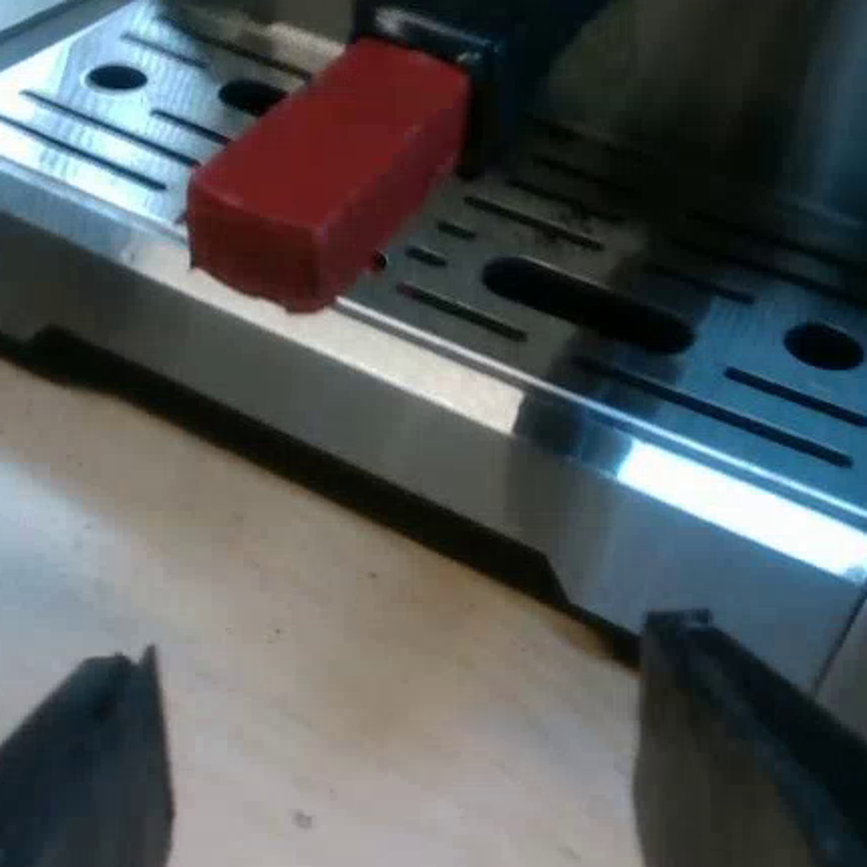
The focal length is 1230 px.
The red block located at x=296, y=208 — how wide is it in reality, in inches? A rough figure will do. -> 1 in.
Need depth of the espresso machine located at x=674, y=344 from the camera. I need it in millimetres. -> 304 mm.
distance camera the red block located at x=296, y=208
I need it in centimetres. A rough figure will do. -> 17 cm.
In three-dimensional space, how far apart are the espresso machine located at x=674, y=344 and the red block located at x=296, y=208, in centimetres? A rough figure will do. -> 16 cm.
